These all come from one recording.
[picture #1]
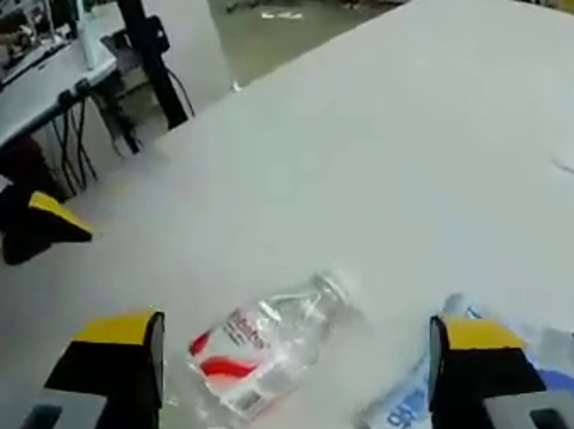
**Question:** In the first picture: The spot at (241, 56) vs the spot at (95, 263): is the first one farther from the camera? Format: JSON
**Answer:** {"answer": true}

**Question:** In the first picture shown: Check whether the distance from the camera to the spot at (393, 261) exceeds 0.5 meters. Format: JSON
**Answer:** {"answer": false}

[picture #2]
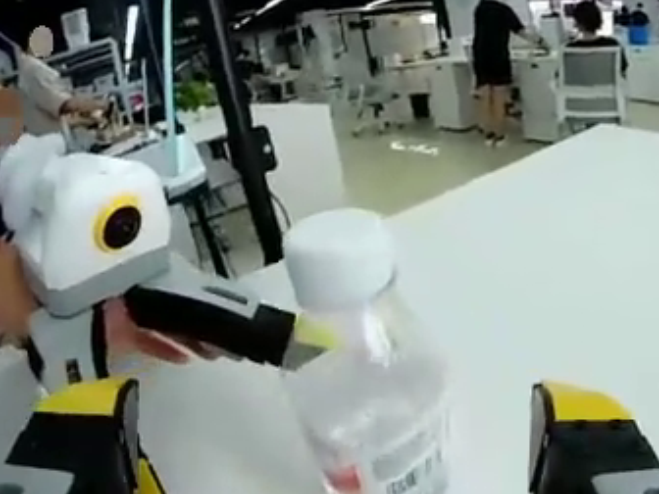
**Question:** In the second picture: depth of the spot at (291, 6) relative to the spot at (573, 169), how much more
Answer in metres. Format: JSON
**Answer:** {"answer_m": 4.239}

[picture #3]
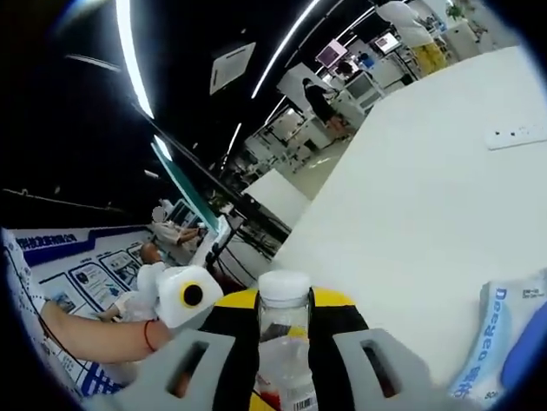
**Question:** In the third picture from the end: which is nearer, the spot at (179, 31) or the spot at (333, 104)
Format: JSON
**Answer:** {"answer": "spot at (333, 104)"}

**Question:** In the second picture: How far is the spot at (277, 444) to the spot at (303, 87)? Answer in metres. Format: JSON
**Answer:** {"answer_m": 5.269}

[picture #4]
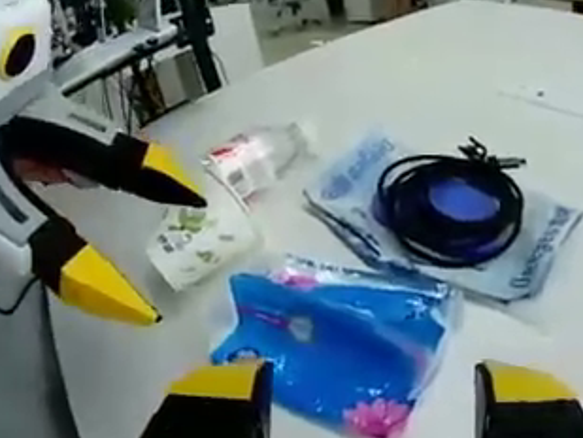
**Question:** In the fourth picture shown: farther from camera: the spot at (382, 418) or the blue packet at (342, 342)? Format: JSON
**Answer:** {"answer": "blue packet at (342, 342)"}

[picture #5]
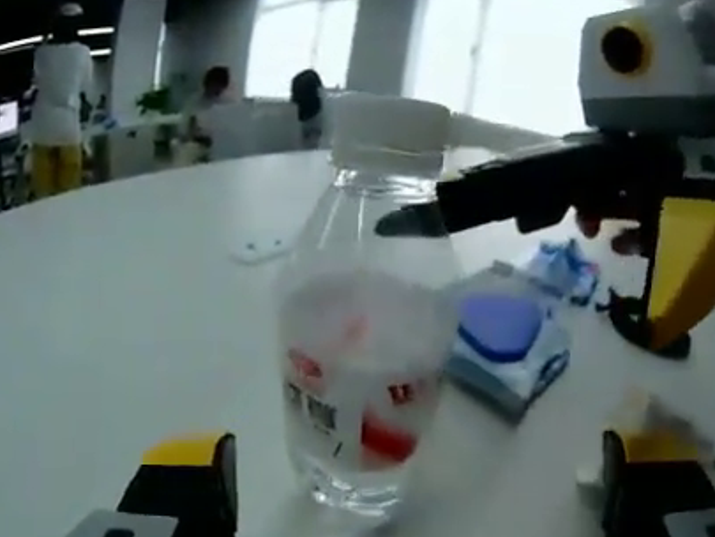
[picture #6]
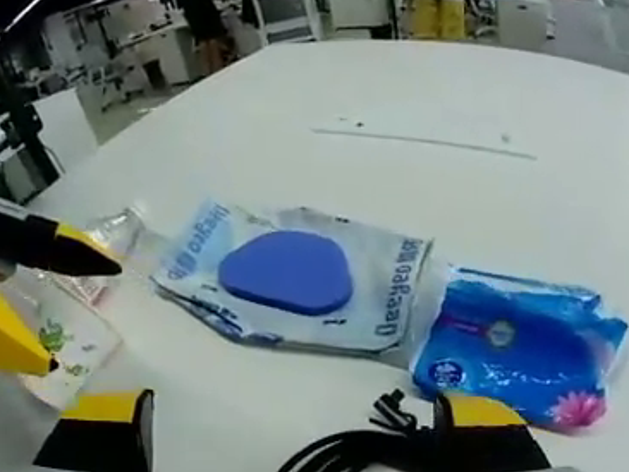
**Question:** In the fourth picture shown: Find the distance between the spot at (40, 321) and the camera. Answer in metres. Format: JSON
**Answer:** {"answer_m": 0.338}

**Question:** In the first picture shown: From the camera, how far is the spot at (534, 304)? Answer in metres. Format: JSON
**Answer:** {"answer_m": 0.212}

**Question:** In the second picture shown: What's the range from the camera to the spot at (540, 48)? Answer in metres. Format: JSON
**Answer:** {"answer_m": 2.934}

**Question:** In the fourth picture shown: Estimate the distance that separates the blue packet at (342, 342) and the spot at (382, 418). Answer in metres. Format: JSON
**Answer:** {"answer_m": 0.051}

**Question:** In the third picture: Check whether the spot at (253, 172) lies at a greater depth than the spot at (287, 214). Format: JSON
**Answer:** {"answer": true}

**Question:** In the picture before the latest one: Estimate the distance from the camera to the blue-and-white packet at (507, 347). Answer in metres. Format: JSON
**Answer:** {"answer_m": 0.274}

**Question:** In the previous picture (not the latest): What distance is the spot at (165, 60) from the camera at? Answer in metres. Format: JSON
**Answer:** {"answer_m": 4.987}

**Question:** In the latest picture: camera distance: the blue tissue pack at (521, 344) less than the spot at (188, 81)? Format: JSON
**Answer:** {"answer": true}

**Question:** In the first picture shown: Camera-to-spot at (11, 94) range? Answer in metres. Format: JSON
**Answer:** {"answer_m": 0.445}

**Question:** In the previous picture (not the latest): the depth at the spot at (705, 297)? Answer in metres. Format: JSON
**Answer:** {"answer_m": 0.066}

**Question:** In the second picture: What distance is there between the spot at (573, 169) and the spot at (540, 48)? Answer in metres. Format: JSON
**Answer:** {"answer_m": 3.170}

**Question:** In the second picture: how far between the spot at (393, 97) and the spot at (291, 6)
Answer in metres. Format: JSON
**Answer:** {"answer_m": 1.931}

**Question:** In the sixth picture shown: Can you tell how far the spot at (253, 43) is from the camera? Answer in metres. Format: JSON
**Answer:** {"answer_m": 3.186}

